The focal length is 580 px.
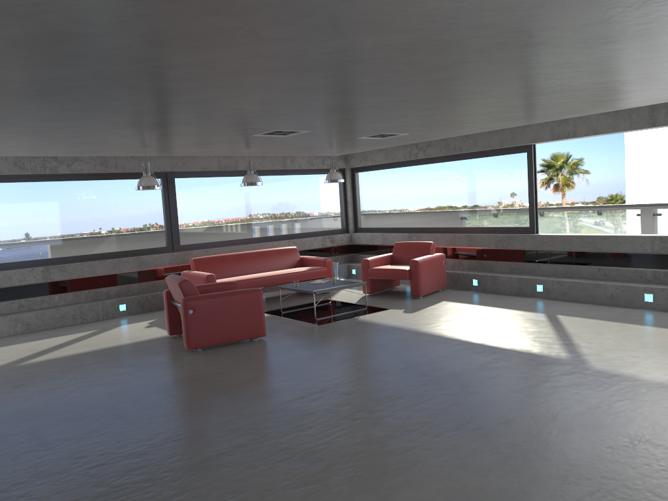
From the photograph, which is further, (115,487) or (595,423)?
(595,423)

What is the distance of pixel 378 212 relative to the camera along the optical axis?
42.0 ft

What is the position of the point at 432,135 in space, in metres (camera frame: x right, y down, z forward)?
(1.52, -1.77, 8.91)

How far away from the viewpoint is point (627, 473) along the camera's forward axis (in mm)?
3449

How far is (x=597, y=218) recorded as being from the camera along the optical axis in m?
11.2

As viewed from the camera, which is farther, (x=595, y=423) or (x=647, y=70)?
(x=647, y=70)

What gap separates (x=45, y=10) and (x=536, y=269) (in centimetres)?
857

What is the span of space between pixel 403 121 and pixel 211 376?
3.73m

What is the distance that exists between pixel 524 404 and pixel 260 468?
7.24 ft

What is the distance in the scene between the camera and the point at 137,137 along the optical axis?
6.96m

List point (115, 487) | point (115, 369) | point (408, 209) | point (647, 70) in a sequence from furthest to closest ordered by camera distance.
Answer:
point (408, 209), point (115, 369), point (647, 70), point (115, 487)

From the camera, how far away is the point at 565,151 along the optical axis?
80.2 ft

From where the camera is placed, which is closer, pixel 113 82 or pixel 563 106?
pixel 113 82

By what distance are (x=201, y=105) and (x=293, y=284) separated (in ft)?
15.3

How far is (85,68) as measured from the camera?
3.58 m

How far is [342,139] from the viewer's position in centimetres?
865

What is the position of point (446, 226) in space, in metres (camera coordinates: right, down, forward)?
(2.20, -0.48, 11.30)

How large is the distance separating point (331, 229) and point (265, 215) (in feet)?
5.72

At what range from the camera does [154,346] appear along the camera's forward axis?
296 inches

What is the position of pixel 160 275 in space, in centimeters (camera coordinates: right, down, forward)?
(-318, 46, 1057)

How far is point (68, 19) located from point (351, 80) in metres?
2.25

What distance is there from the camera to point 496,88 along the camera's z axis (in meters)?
5.18

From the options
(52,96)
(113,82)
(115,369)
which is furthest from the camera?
(115,369)
